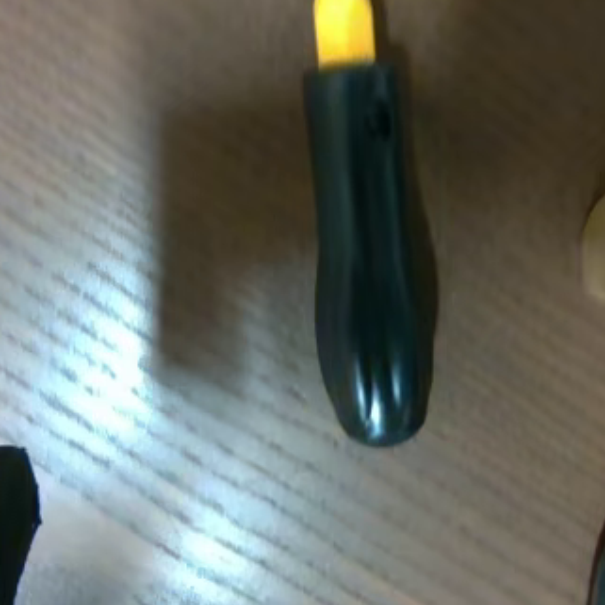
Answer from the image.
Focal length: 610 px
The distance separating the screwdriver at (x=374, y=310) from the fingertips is 0.036 meters.
